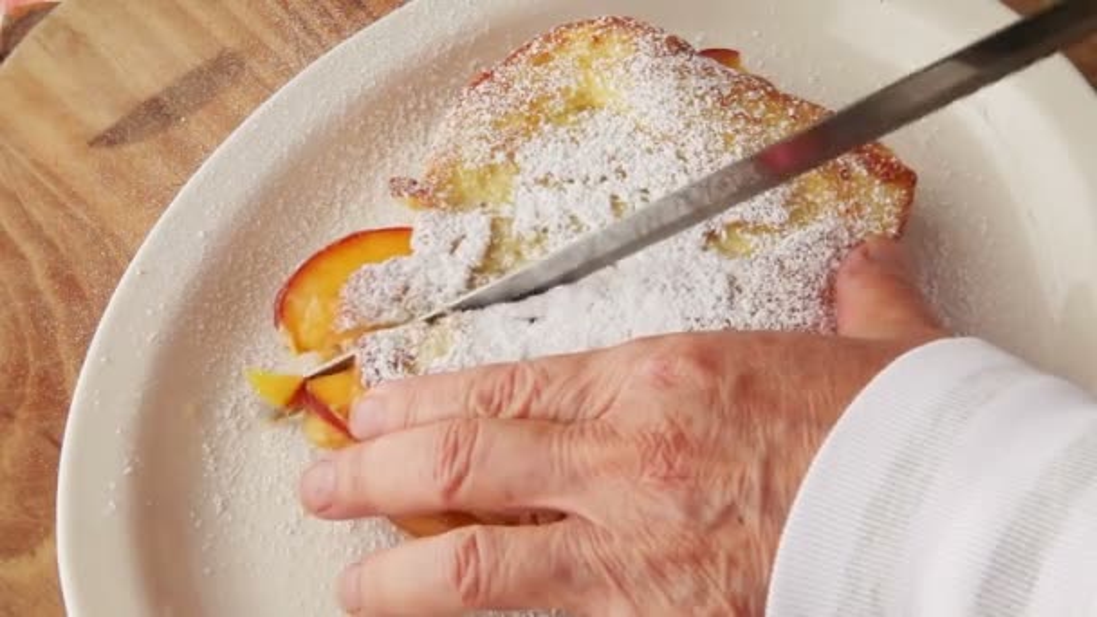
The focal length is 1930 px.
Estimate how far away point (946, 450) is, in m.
0.433
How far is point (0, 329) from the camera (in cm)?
59.0
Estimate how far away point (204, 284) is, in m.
0.568
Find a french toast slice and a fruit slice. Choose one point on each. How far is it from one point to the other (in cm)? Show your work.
French toast slice: pixel (589, 179), depth ≈ 55.1 cm
Fruit slice: pixel (327, 284), depth ≈ 55.8 cm
Offset in the image plane ≈ 8.1 cm
Depth offset = 55.8 - 55.1 = 0.7 cm
Straight-line distance = √(offset in the image plane² + depth offset²) = √(8.1² + 0.7²) = 8.1 cm
